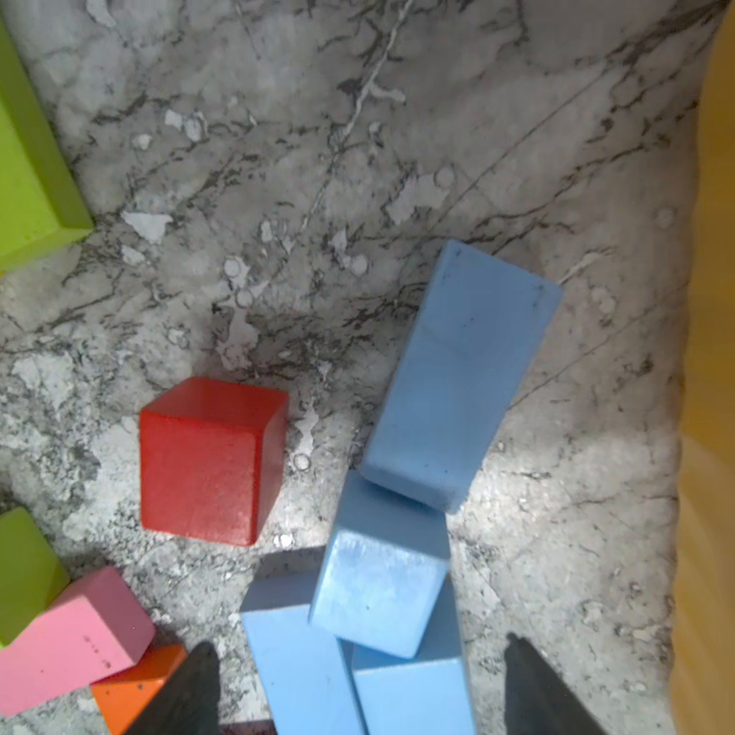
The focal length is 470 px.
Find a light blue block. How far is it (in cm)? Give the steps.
Position in the image: (415, 701)
Opposite edges: (354, 681), (466, 663)
Size in pixels = √((466 - 354)² + (681 - 663)²) = 113 px
Real size ≈ 3.1 cm
Distance = focal length · real size / size in pixels = 470 · 3.1 / 113 = 12.9 cm
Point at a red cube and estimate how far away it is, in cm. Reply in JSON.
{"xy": [210, 428], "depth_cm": 10.9}
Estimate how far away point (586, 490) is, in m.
0.135
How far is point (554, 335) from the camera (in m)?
0.124
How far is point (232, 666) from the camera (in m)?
0.168
